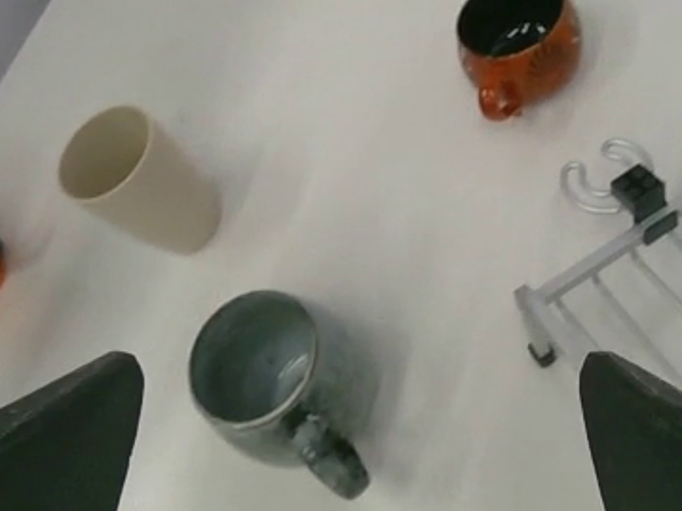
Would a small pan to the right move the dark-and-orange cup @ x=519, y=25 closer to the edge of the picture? No
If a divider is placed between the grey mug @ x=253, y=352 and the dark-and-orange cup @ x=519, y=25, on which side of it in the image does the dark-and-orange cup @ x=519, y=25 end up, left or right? Right
